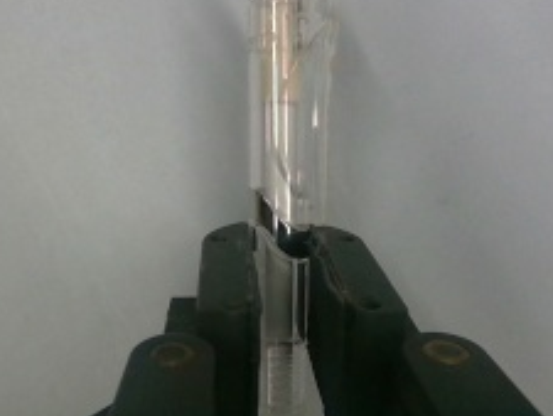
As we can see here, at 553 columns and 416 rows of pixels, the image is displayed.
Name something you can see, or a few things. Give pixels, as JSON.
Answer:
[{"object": "clear plastic pen cap", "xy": [286, 104]}]

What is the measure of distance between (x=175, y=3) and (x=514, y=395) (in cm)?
11.0

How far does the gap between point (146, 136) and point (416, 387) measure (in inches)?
3.42

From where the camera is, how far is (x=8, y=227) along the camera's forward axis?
0.399 ft

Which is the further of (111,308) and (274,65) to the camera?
(111,308)

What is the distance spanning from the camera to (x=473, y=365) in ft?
0.23

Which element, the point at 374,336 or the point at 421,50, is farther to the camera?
the point at 421,50

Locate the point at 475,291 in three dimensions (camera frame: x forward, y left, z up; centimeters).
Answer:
(13.0, -4.7, -2.0)

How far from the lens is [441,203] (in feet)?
0.43

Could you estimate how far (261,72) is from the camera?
96 millimetres

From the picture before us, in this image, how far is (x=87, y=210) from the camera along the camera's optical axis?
124 mm

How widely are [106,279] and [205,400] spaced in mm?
70

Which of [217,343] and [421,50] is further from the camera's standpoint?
[421,50]

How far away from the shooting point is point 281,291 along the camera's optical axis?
0.309ft

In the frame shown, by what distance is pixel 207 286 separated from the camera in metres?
0.08

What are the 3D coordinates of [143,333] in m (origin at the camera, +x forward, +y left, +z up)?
(0.123, 0.031, -0.030)

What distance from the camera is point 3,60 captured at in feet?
0.41
